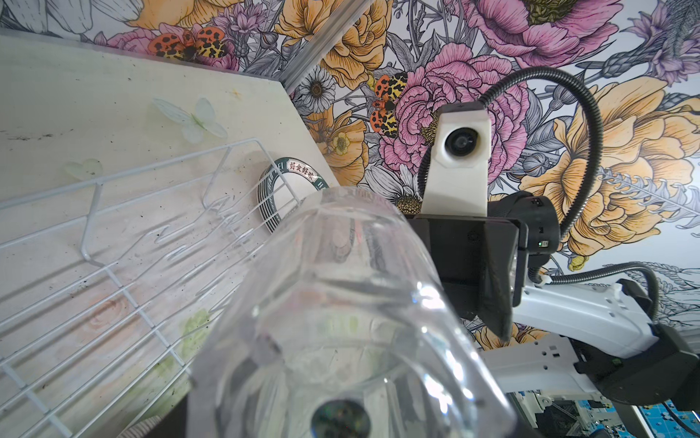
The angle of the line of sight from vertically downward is 59°.
